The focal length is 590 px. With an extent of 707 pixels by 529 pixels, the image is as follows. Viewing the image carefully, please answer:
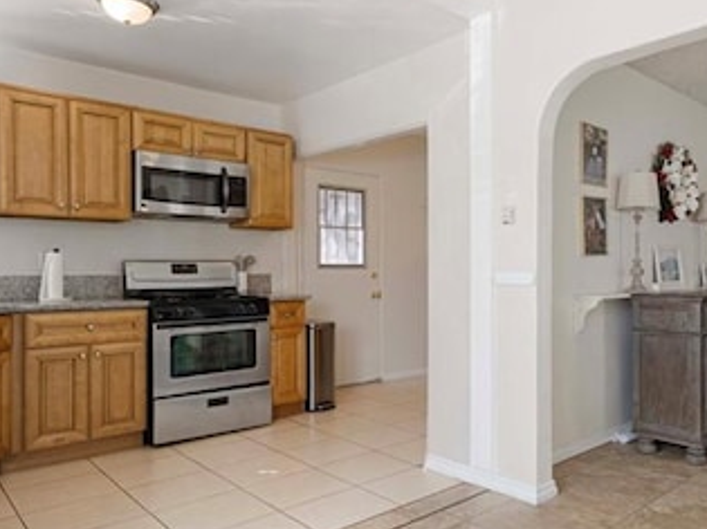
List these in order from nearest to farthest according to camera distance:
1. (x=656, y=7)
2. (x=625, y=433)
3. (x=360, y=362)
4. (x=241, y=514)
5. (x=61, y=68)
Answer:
(x=656, y=7) → (x=241, y=514) → (x=625, y=433) → (x=61, y=68) → (x=360, y=362)

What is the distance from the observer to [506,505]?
282 cm

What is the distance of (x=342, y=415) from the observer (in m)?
4.82

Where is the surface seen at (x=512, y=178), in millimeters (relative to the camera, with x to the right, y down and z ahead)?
(838, -446, 2953)

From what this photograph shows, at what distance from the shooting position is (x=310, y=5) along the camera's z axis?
3.30 metres

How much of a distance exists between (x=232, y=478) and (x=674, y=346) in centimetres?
271

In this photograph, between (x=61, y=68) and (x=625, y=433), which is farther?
(x=61, y=68)

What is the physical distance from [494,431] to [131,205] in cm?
295

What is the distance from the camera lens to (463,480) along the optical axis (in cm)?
319

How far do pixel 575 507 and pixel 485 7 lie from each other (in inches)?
103

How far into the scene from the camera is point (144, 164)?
4478mm

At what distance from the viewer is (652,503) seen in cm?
267

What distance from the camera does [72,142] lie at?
14.2 feet

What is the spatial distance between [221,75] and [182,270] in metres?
1.49

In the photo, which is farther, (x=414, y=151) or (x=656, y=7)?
(x=414, y=151)

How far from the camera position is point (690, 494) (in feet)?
8.97

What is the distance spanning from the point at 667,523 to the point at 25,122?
170 inches

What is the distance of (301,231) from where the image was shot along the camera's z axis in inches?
220

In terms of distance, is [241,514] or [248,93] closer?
[241,514]

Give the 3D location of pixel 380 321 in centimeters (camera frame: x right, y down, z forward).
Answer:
(34, 60, 619)

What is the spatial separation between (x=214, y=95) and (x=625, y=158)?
3281 millimetres

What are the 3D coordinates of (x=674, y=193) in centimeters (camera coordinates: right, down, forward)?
(234, -52, 392)

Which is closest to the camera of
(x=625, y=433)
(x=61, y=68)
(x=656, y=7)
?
(x=656, y=7)
